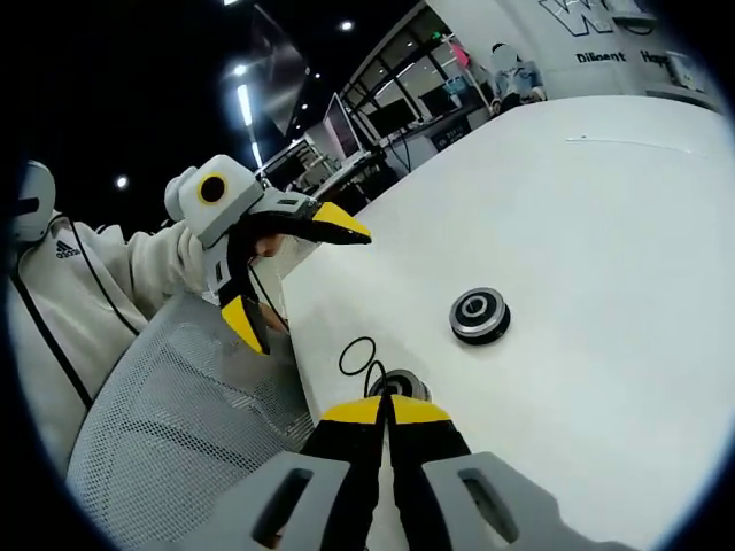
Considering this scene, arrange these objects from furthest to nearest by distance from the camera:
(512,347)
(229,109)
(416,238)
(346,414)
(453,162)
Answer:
(229,109), (453,162), (416,238), (512,347), (346,414)

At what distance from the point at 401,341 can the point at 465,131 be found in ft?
7.73

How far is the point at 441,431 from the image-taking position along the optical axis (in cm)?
7.0

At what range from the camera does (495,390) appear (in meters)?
0.12

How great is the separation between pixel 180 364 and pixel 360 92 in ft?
17.66

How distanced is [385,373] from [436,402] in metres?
0.04

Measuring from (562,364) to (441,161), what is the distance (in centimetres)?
60.9

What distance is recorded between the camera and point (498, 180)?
0.32 metres

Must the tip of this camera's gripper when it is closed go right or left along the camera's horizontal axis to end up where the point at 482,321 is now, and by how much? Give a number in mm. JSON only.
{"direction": "right", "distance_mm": 64}

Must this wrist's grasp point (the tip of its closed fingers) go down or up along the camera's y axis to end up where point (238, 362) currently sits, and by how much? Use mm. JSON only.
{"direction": "down", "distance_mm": 37}

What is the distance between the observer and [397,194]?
1.831ft

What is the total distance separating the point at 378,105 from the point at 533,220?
4992 millimetres

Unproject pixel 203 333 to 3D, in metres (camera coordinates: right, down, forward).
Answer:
(-0.225, 0.067, 0.248)

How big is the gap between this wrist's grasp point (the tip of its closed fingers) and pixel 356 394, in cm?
7.5

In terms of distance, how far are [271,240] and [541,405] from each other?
26.0cm

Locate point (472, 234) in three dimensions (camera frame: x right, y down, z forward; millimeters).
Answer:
(107, -53, 259)

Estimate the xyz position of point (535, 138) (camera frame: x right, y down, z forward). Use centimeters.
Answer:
(33.3, -30.3, 36.9)

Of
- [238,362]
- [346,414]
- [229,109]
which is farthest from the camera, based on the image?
[229,109]

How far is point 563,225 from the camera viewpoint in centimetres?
17.9

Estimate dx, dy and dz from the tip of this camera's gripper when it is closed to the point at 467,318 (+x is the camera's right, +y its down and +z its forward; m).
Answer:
(0.057, -0.036, 0.031)

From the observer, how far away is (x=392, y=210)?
1.602 ft

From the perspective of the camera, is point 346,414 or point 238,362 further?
point 238,362

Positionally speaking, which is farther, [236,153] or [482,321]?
[236,153]

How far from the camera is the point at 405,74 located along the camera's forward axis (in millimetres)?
2963

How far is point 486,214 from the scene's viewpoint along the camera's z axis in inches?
10.76

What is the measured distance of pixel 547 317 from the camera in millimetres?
136

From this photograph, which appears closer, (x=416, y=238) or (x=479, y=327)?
(x=479, y=327)
